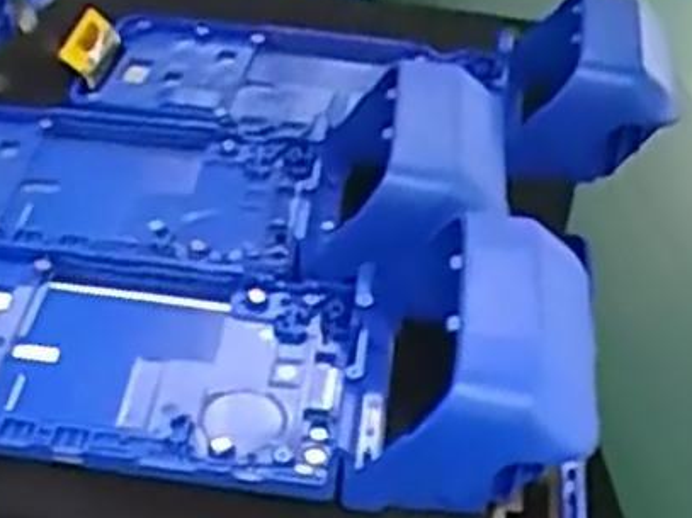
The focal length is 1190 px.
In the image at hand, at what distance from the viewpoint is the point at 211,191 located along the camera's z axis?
1.375 feet

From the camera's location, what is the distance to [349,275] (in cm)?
37.0

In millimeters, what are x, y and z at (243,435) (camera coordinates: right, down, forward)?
(-28, 49, 330)

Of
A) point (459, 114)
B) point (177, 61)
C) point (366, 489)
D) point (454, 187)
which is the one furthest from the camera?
point (177, 61)

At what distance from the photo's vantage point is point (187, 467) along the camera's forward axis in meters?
0.323

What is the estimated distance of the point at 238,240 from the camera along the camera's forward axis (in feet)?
1.300

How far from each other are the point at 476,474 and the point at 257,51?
0.262 metres

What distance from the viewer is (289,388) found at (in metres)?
0.346

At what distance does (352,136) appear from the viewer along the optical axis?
1.440ft

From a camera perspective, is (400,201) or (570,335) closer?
(570,335)

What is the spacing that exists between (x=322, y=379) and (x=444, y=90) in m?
0.111

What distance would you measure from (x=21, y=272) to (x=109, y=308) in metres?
0.033

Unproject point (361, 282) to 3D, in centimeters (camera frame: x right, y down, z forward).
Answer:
(0.5, 0.7, 36.9)

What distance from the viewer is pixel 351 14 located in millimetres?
589

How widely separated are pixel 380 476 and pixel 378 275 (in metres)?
0.078

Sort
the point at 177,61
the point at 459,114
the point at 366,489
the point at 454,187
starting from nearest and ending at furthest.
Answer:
the point at 366,489, the point at 454,187, the point at 459,114, the point at 177,61

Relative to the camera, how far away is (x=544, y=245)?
33.7 centimetres

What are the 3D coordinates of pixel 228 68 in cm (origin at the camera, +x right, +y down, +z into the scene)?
(-4.9, -7.9, 49.6)

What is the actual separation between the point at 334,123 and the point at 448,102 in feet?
0.194

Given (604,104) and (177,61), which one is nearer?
(604,104)

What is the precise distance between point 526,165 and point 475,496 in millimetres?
143

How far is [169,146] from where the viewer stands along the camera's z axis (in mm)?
441

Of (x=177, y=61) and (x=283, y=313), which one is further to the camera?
(x=177, y=61)
